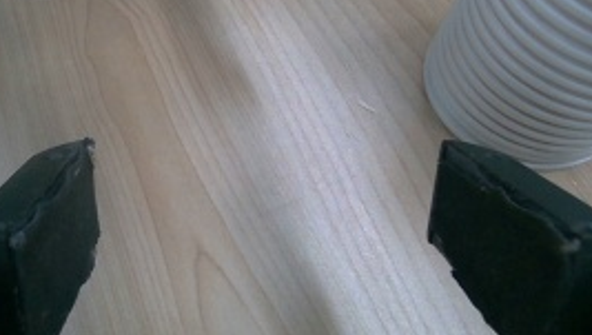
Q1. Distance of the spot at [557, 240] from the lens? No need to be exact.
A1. About 0.07m from the camera.

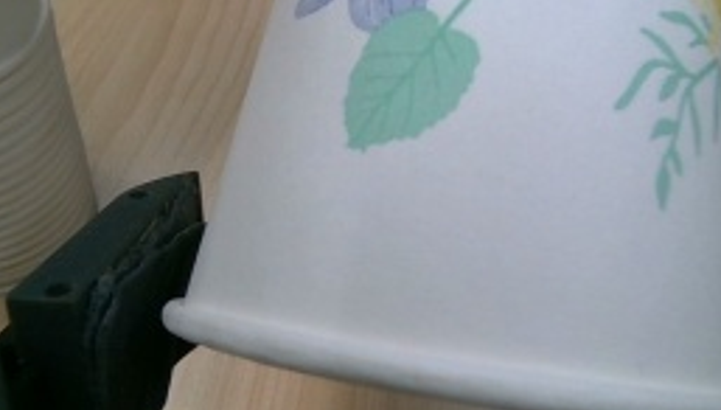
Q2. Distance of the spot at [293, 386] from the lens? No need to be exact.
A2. About 0.22m from the camera.

